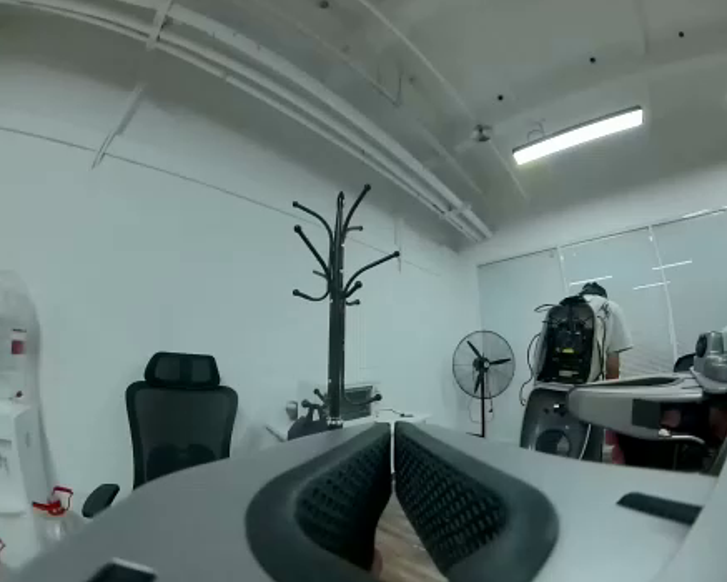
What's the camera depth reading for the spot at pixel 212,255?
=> Roughly 1.43 m.
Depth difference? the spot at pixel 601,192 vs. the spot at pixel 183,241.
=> The spot at pixel 601,192 is farther by 0.95 m.
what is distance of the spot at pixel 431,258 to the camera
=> It's roughly 3.19 m from the lens.
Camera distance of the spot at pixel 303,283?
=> Depth: 1.85 m.
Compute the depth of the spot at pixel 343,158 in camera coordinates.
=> That's 2.41 m.
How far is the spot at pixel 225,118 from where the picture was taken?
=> Maybe 1.60 m.
